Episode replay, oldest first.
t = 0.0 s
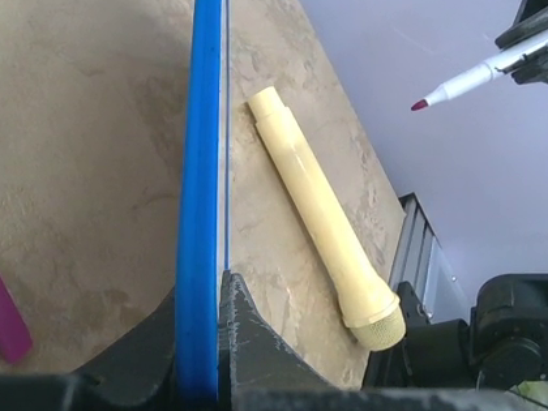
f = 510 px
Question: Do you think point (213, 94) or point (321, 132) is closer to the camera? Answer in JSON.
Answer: {"value": "point (213, 94)"}

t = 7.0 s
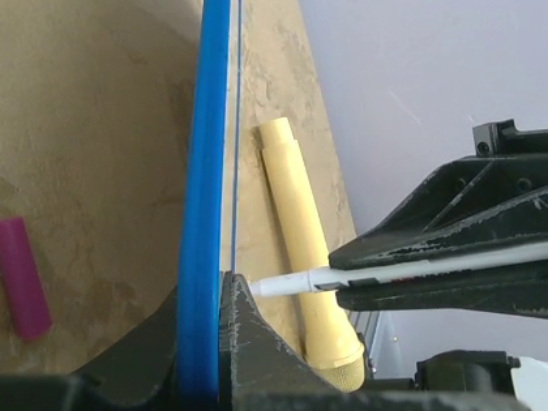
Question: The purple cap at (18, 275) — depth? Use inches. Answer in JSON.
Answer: {"value_in": 6.7}

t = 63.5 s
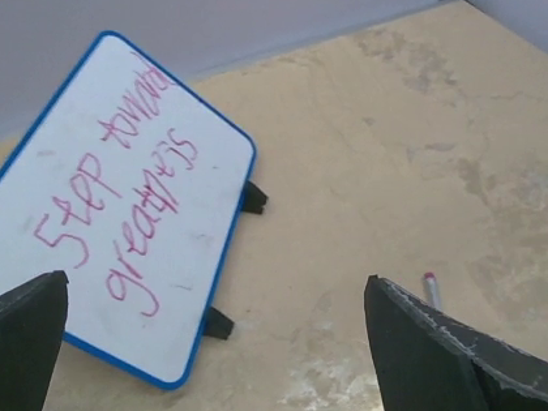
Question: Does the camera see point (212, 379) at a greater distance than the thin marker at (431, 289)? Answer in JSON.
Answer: {"value": false}

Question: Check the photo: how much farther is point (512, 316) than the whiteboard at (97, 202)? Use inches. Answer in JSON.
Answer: {"value_in": 3.2}

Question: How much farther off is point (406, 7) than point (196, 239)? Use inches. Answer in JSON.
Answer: {"value_in": 15.4}

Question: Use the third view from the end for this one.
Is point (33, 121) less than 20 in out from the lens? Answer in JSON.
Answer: {"value": true}

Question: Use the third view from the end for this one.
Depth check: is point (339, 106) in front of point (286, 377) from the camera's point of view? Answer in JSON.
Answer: {"value": false}

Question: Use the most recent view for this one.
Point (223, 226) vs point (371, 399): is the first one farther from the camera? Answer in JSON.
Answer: {"value": true}

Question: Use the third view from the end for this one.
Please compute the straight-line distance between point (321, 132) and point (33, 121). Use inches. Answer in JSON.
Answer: {"value_in": 13.7}

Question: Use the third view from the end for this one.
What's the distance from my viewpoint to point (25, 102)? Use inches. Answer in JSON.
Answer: {"value_in": 9.1}

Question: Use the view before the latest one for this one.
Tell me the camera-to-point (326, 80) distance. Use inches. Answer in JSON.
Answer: {"value_in": 27.1}

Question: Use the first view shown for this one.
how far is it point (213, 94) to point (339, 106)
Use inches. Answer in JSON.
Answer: {"value_in": 21.5}

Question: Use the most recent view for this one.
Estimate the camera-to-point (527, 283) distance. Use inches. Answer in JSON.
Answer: {"value_in": 20.7}

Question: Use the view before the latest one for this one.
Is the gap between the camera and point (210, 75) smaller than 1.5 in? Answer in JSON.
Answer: {"value": false}

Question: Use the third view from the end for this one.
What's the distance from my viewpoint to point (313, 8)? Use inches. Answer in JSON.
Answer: {"value_in": 25.9}

